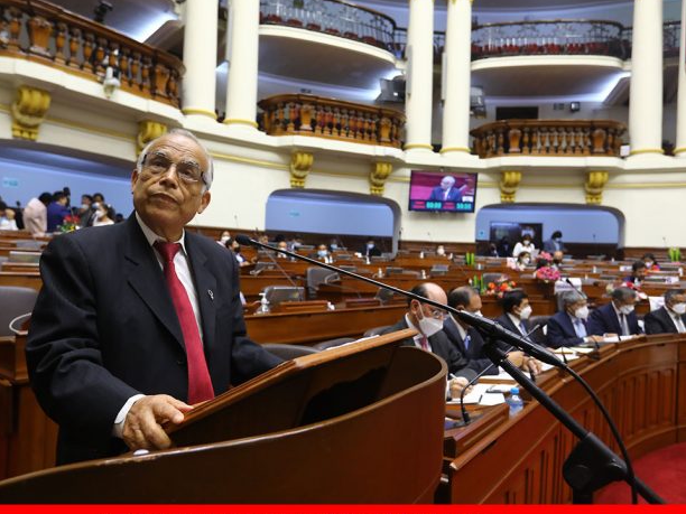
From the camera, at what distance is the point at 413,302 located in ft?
9.40

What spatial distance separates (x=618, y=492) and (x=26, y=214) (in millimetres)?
6708

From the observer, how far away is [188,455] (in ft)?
1.69

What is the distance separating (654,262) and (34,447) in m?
10.2

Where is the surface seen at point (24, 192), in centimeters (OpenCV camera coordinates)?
(-699, -142, 1068)

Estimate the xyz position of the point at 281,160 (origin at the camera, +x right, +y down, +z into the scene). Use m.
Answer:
(-1.26, -1.97, 10.23)

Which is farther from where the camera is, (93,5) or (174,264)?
(93,5)

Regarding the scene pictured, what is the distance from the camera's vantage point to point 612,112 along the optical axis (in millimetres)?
14840

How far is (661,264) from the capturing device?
9373 mm

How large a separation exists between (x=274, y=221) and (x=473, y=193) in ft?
19.2

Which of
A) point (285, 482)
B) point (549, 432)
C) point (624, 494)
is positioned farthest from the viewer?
point (624, 494)

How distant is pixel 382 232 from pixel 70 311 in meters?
15.1

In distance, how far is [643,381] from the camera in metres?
3.82

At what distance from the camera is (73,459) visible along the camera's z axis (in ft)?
3.36

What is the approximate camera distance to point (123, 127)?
7801 millimetres

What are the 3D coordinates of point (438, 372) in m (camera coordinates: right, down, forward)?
(0.16, 0.19, 0.86)

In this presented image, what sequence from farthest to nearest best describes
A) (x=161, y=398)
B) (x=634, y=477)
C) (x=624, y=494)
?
(x=624, y=494), (x=634, y=477), (x=161, y=398)

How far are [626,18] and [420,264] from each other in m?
10.7

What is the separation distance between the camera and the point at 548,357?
3.95ft

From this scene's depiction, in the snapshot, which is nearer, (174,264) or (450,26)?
(174,264)

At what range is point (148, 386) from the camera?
3.41 ft

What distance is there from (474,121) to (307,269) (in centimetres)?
1021

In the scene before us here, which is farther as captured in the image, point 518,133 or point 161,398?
point 518,133
